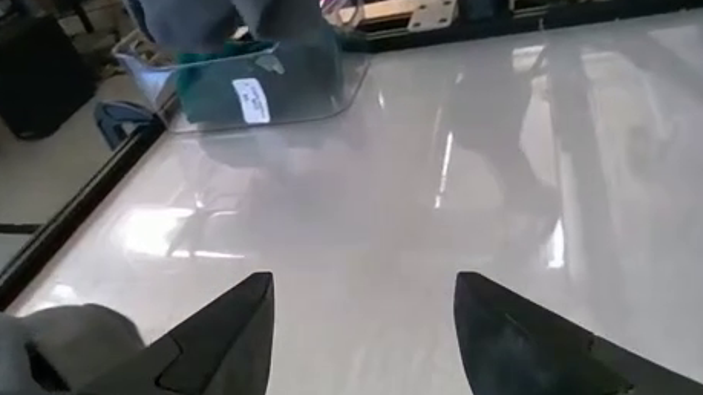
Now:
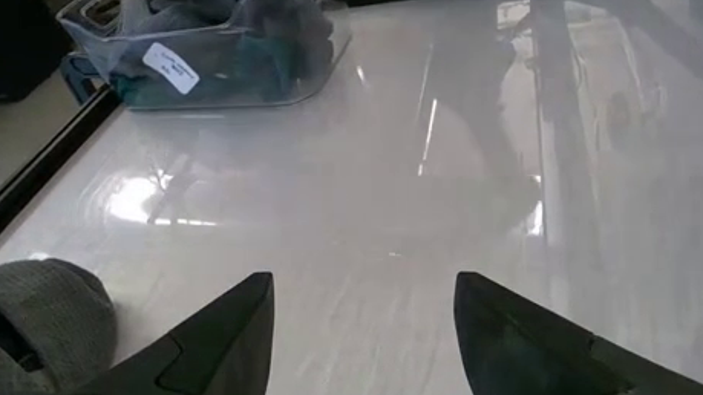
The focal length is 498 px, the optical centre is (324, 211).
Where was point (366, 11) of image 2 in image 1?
[386, 57]
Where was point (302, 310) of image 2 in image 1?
[330, 354]
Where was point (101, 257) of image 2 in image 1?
[134, 300]
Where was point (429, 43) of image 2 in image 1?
[447, 88]
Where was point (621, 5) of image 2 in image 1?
[634, 50]
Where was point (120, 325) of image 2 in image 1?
hidden
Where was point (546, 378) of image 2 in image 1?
on the gripper
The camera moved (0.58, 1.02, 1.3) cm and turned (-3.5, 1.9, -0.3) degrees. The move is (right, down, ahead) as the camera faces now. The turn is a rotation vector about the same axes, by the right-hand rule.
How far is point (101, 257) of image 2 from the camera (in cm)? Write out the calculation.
Same point in image 1: (134, 300)
Lens distortion: small
Corrected for the turn = (134, 300) rotated by (3.5, -1.9, 0.3) degrees = (116, 269)
Disparity in x = 116 - 101 = 15 px
Pixels from centre = 116 - 324 = -208 px
Depth = (focal length × move right - pixels from centre × move ahead) / disparity = (498 × 0.58 - (-208) × 1.3) / 15 = (288.84 - (-270.4)) / 15 = 559.24 / 15 = 37.3 cm
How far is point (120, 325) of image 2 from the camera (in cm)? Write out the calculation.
Same point in image 1: hidden, so can't triangulate
Estimated depth ≈ 31.4 cm
